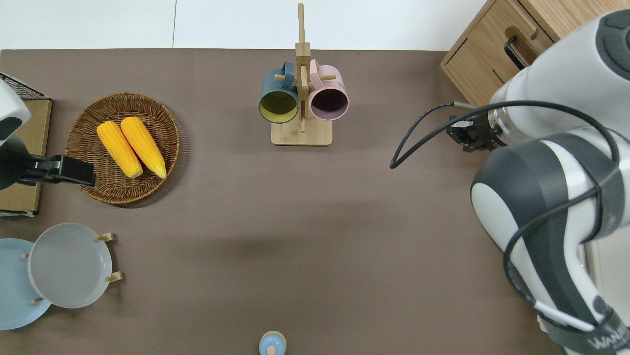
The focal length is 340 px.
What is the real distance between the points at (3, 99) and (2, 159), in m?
0.07
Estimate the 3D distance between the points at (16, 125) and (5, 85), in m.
0.04
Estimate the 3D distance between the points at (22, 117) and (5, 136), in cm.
2.7
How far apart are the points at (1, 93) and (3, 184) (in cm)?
11.4
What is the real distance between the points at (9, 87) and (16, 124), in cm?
4.2
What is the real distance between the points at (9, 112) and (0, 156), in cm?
6.4
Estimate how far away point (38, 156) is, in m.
0.45
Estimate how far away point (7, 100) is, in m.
0.35
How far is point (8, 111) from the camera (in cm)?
34.9
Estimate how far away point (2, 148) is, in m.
0.38
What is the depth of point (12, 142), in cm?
39.8
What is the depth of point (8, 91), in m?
0.36
